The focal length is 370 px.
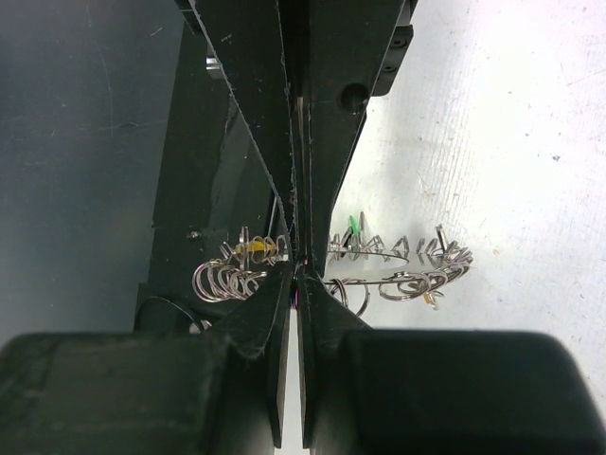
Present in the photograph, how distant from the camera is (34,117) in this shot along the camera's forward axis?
18.00 inches

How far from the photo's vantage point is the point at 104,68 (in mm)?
428

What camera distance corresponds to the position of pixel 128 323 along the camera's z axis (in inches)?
17.11

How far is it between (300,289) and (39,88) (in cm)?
49.9

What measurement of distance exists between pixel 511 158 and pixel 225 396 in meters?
0.352

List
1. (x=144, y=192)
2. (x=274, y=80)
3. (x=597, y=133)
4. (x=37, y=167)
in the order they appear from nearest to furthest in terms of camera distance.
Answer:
1. (x=274, y=80)
2. (x=597, y=133)
3. (x=144, y=192)
4. (x=37, y=167)

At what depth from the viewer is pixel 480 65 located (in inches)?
12.95

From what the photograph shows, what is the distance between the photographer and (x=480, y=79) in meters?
0.329

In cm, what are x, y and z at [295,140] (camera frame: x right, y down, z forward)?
(-0.2, -2.7, 11.7)

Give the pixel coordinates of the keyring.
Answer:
(417,255)

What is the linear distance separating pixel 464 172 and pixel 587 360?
19.2cm

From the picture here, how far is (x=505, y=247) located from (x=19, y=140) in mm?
569

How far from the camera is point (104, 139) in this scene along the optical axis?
43.2cm

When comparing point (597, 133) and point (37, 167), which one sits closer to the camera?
point (597, 133)

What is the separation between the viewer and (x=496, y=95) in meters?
0.326

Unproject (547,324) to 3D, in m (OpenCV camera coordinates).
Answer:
(0.217, 0.086, 0.324)

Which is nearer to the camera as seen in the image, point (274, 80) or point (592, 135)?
point (274, 80)

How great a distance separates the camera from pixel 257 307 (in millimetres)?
98
